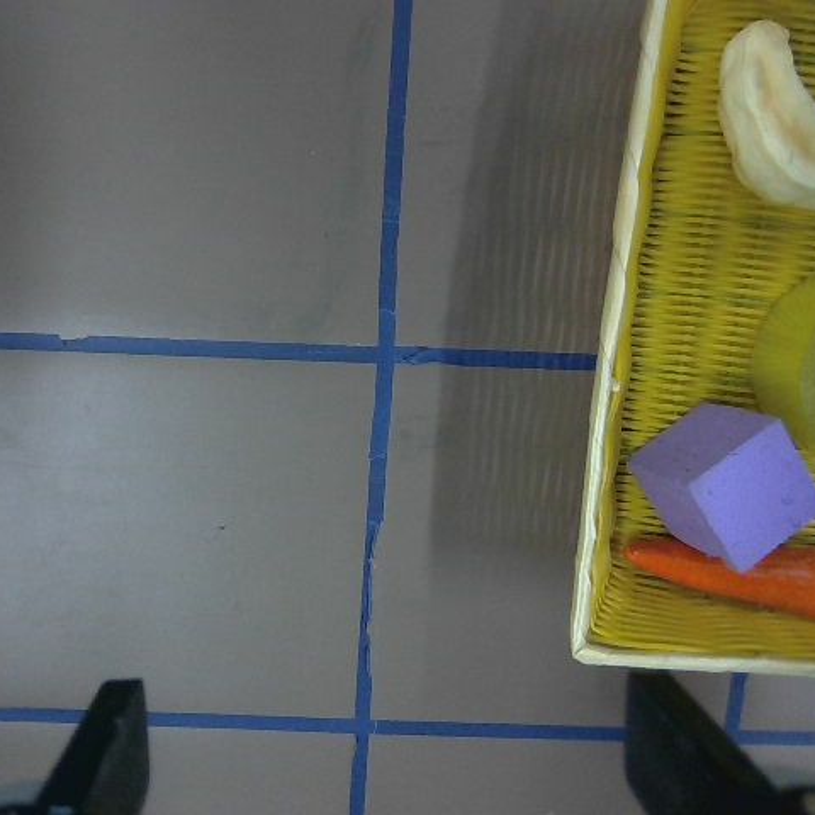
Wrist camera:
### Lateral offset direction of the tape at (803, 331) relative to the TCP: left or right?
right

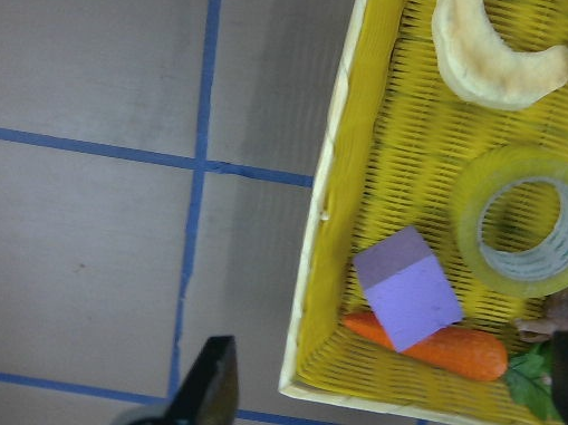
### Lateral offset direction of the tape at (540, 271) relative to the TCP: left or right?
right

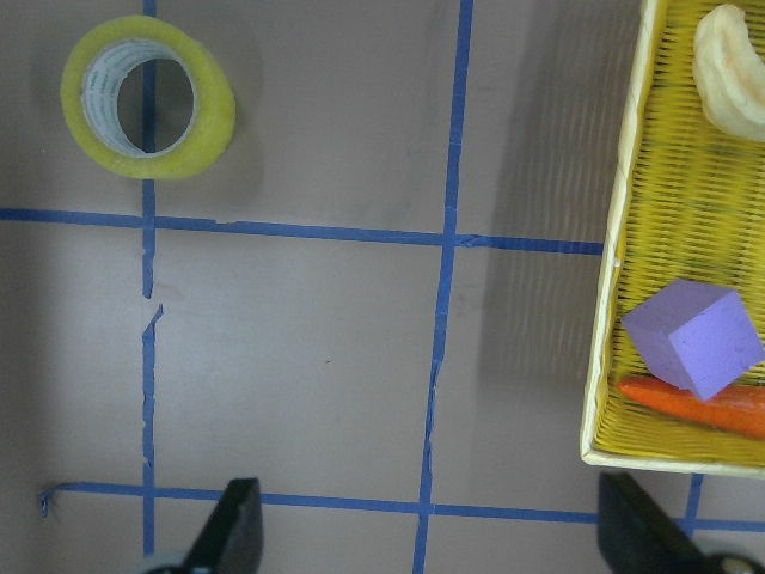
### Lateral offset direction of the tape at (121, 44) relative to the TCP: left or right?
left

